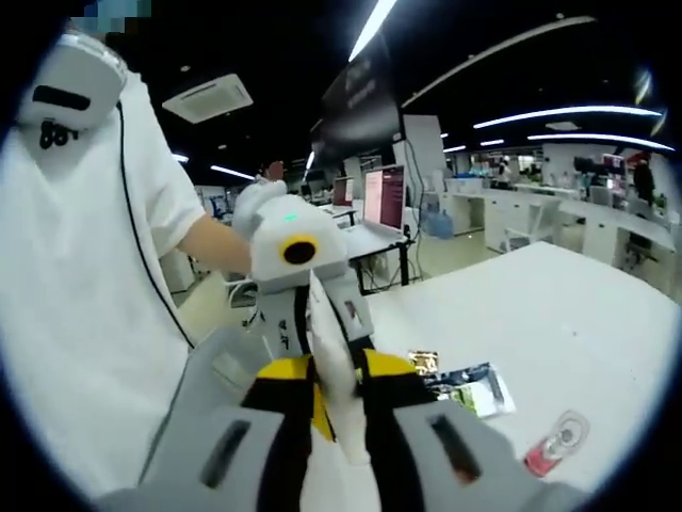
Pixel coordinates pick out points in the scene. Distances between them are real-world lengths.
- How far from the spot at pixel [374, 303] is the spot at pixel [227, 176]? Reply in plain English.
- Around 204.1 inches.
- Would you say the spot at pixel [230, 95] is behind the spot at pixel [374, 303], depth-wise, from the camera's view?
- Yes.
- farther from camera: the spot at pixel [227, 176] or the spot at pixel [438, 173]? Reply in plain English.
- It would be the spot at pixel [227, 176].
- Report the depth difference of the spot at pixel [374, 344] with respect to the spot at pixel [330, 386]. Reply in plain English.
- Roughly 14.2 inches farther from the camera.
- How far would I have to move to get from the spot at pixel [329, 354] to the spot at pixel [374, 344] in a straight line? Reply in plain English.
- 15.5 inches or so.
